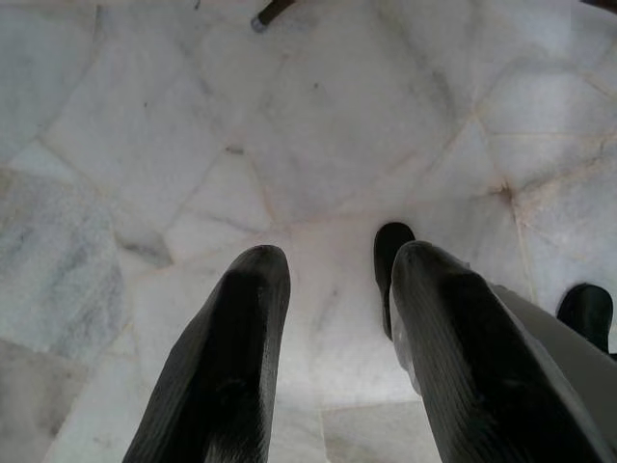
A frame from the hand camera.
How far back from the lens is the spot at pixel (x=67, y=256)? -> 74.8 cm
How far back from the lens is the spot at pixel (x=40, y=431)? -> 74.8 cm
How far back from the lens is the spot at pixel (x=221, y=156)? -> 71.2 cm
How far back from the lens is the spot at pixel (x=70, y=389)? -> 74.2 cm
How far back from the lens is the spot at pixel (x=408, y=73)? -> 67.7 cm
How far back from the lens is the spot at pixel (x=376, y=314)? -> 67.0 cm
